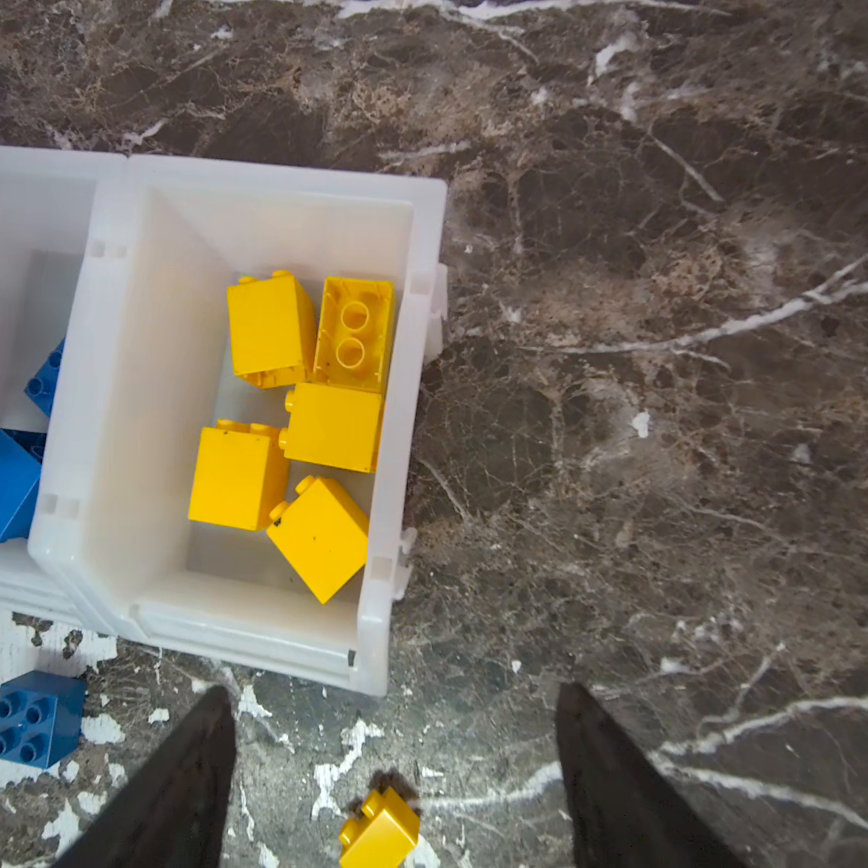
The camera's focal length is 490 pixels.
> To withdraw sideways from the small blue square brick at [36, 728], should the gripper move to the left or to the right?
right
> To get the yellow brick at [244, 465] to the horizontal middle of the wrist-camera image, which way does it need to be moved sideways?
right
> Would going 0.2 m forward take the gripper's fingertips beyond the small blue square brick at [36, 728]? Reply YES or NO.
YES
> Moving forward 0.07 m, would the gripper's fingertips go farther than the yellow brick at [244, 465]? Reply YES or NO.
NO
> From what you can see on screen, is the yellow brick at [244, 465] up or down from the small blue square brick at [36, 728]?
up
